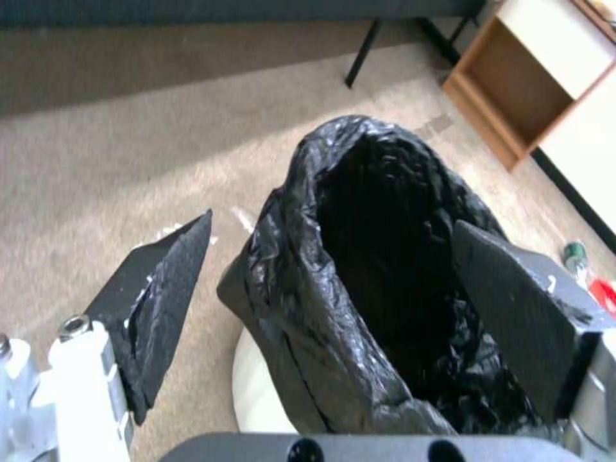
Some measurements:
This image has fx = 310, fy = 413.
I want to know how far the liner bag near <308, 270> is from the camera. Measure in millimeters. 185
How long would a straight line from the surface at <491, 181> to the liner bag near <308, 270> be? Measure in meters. 1.185
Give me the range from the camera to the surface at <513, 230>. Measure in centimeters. 104.1
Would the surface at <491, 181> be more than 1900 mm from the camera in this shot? no
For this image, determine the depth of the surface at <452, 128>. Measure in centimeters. 119.9
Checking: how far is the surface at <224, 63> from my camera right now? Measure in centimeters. 70.4
